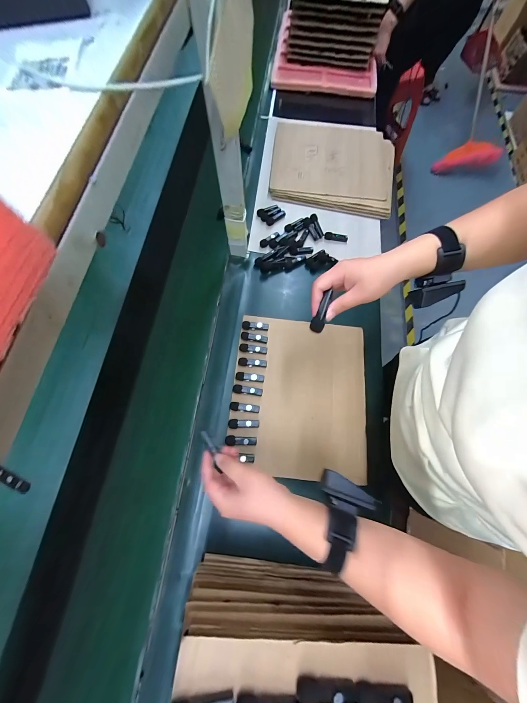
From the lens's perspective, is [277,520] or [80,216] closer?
[80,216]

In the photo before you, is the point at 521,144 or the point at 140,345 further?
the point at 521,144

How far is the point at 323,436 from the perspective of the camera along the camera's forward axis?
0.543 meters

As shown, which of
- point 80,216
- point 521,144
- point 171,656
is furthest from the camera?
point 521,144

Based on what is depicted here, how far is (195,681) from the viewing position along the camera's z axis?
0.859 feet

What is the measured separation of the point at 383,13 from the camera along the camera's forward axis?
30.83 inches

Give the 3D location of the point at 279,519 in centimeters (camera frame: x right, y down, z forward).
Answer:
(2.0, 20.2, 30.2)

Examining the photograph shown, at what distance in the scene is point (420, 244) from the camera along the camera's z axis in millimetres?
332

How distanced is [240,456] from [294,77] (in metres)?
1.286

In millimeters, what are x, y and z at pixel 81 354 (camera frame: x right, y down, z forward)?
(-516, 10, 713)

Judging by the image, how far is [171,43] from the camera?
0.328 metres

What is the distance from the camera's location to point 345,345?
0.598 m

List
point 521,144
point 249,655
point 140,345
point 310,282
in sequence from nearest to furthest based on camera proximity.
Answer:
point 249,655
point 310,282
point 140,345
point 521,144

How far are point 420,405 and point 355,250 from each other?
606 millimetres

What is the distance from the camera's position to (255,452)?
1.702 ft

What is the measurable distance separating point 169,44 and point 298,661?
2.514 ft

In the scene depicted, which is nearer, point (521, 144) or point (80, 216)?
point (80, 216)

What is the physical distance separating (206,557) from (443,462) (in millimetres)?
428

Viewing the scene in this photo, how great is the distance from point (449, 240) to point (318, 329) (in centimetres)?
19.8

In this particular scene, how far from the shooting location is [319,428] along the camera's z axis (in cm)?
54.8

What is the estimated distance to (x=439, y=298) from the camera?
0.358 meters

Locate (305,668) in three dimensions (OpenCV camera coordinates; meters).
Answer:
(0.047, 0.351, 0.278)
